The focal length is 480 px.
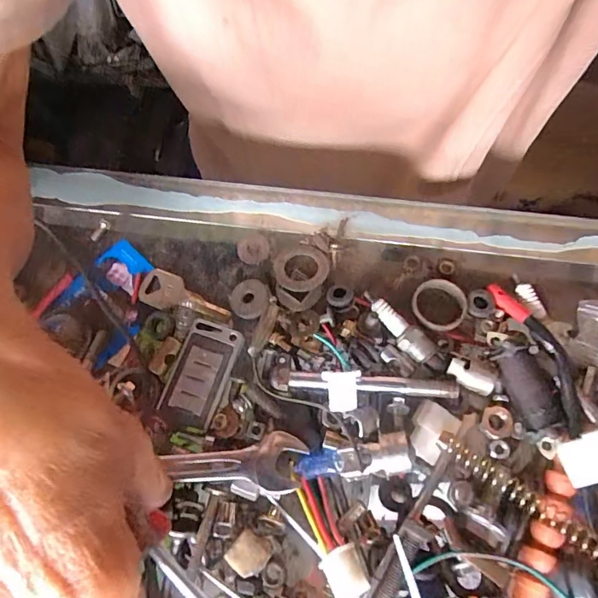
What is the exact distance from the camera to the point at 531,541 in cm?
23.5

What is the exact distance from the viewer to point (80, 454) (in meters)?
0.144

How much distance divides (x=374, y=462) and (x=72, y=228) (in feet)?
0.758

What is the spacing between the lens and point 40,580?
133 mm

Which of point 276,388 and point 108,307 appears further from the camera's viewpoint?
point 108,307

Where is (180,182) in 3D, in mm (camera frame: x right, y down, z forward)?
(-80, -79, 324)

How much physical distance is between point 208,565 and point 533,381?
190 millimetres

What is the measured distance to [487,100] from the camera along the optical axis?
26.9cm

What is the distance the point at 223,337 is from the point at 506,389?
0.517 feet

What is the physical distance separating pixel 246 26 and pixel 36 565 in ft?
0.837

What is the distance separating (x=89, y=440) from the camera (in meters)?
0.147

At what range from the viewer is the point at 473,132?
0.282 metres

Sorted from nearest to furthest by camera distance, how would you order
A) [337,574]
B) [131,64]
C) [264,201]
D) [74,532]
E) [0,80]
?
[74,532] < [337,574] < [0,80] < [264,201] < [131,64]

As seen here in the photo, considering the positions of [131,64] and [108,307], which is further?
[131,64]

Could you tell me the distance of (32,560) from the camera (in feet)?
0.435

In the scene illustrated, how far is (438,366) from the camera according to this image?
260 millimetres

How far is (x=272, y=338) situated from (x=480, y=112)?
17.7 cm

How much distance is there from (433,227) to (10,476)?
0.840ft

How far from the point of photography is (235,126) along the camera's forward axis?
34.6cm

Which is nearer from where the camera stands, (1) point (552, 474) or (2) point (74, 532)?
(2) point (74, 532)

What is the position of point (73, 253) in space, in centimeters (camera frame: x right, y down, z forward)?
(-14.1, -2.9, 29.8)

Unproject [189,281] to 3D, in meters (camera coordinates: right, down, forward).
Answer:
(-0.067, -0.011, 0.292)

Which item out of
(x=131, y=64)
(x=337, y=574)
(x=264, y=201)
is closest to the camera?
(x=337, y=574)
